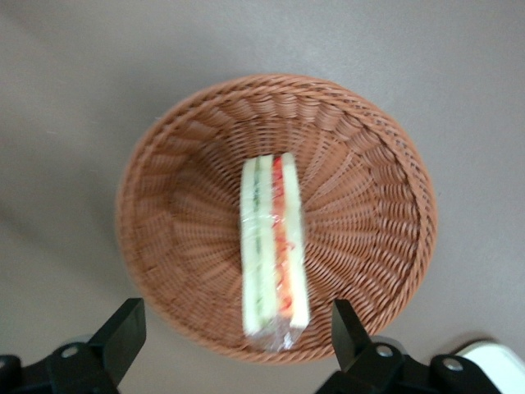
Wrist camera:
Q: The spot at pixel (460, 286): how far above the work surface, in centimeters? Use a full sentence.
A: Measured up from the work surface, the spot at pixel (460, 286) is at 0.0 centimetres.
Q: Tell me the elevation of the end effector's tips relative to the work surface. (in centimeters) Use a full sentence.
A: The tool tip's height over the work surface is 18.3 centimetres.
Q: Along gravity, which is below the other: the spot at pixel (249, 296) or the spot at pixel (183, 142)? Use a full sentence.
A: Of the spot at pixel (249, 296) and the spot at pixel (183, 142), the spot at pixel (183, 142) is lower.
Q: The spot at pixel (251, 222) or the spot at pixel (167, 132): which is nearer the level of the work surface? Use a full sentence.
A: The one that's lower is the spot at pixel (167, 132).
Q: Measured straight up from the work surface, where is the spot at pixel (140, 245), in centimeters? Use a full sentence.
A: Measured up from the work surface, the spot at pixel (140, 245) is at 4.0 centimetres.
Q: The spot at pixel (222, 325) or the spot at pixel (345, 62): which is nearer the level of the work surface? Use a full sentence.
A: The one that's lower is the spot at pixel (345, 62).
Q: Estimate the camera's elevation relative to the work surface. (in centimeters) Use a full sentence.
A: The lens's height over the work surface is 31.8 centimetres.
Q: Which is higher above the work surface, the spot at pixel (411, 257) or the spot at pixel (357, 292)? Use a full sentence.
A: The one that's higher is the spot at pixel (411, 257).
